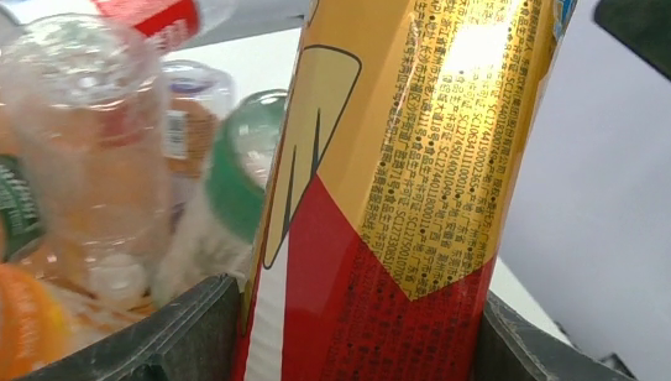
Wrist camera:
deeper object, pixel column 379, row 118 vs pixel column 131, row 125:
pixel column 131, row 125
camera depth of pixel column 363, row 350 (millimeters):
107
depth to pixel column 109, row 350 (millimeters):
92
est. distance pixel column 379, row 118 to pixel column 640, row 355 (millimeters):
821
